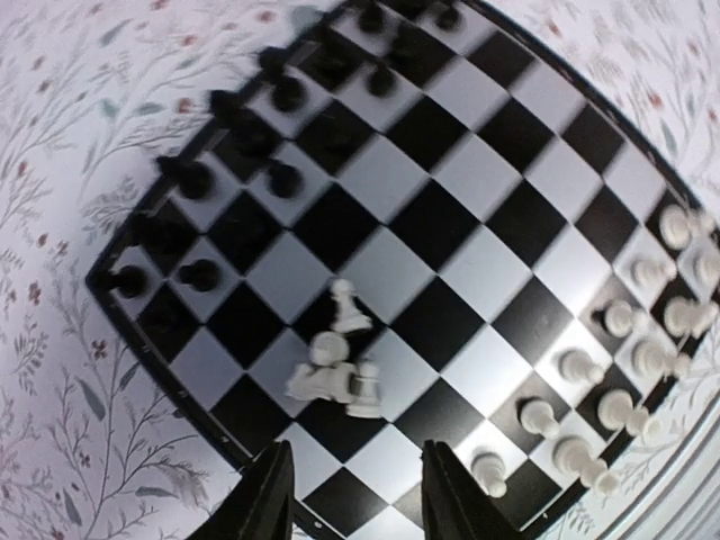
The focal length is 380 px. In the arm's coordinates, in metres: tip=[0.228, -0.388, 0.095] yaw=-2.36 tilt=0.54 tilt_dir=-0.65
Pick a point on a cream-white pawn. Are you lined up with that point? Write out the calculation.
Cream-white pawn: at (574, 452)
Going straight down, the gripper lands at: (370, 402)
Offset right in the picture ≈ 0.096 m
Offset up in the picture ≈ -0.030 m
Picture right, in the arm's axes = (cos(yaw), sin(yaw)) = (cos(-2.36), sin(-2.36)) = (-0.710, -0.704)
Picture up, in the arm's axes = (-sin(yaw), cos(yaw)) = (0.704, -0.710)
Move = offset right × picture right + offset up × picture up = 0.096 × (-0.710, -0.704) + (-0.030) × (0.704, -0.710) = (-0.089, -0.046) m
Target = tip + move = (0.228, -0.388) + (-0.089, -0.046) = (0.139, -0.434) m
Length of the move = √((-0.089)² + (-0.046)²) = 0.100 m
Lined up (within 0.02 m)? 0.100 ≥ 0.02, so no
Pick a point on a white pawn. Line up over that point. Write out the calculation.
White pawn: at (538, 421)
Going straight down, the gripper lands at: (370, 402)
Offset right in the picture ≈ 0.075 m
Offset up in the picture ≈ -0.012 m
Picture right, in the arm's axes = (cos(yaw), sin(yaw)) = (cos(-2.36), sin(-2.36)) = (-0.710, -0.704)
Picture up, in the arm's axes = (-sin(yaw), cos(yaw)) = (0.704, -0.710)
Move = offset right × picture right + offset up × picture up = 0.075 × (-0.710, -0.704) + (-0.012) × (0.704, -0.710) = (-0.062, -0.044) m
Target = tip + move = (0.228, -0.388) + (-0.062, -0.044) = (0.166, -0.432) m
Length of the move = √((-0.062)² + (-0.044)²) = 0.076 m
Lined up before moving (within 0.02 m)? 0.076 ≥ 0.02, so no
